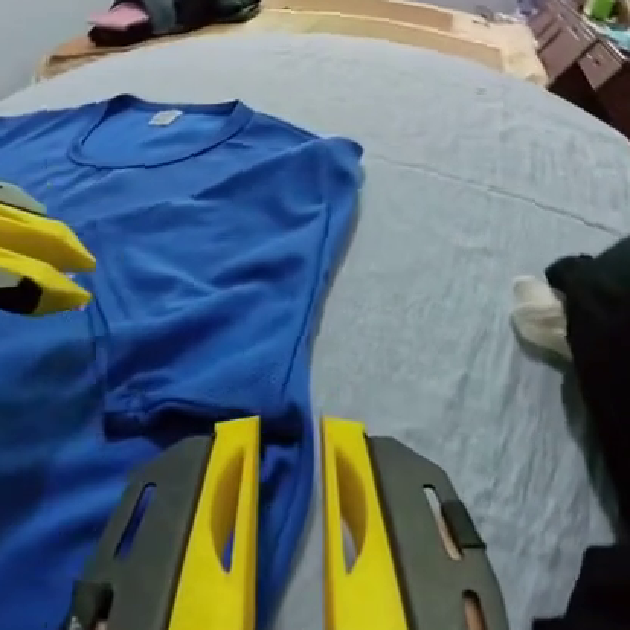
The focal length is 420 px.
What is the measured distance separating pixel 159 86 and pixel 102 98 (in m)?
0.078

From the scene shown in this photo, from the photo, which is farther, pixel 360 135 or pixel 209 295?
pixel 360 135

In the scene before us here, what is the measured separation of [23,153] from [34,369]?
0.349 metres

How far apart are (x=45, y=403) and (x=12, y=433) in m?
0.027

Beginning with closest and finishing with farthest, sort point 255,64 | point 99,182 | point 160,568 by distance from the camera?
1. point 160,568
2. point 99,182
3. point 255,64

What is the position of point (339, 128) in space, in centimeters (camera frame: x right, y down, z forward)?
(2.6, -19.6, 43.8)

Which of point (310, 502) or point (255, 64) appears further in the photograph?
point (255, 64)

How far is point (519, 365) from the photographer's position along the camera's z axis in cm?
25.2

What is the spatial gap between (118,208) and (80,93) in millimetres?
365

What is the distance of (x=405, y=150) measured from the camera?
16.34 inches

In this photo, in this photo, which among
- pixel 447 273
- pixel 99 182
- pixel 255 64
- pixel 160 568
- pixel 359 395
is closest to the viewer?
pixel 160 568

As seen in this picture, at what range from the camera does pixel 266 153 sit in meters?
0.392

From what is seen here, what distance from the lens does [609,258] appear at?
0.815 feet

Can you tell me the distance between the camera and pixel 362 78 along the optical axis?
549mm

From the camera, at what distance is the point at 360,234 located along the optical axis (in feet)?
1.057

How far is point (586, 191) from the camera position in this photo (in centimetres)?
40.9

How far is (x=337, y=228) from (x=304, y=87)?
1.016 ft

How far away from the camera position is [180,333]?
244mm

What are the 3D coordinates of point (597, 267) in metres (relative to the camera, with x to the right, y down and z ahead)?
(0.180, -0.041, 0.246)

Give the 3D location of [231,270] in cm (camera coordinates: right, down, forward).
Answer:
(-5.5, -3.0, 28.1)

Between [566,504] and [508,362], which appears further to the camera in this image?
[508,362]

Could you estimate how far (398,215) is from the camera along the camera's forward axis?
34.1 centimetres

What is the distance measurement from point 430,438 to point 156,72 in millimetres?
633
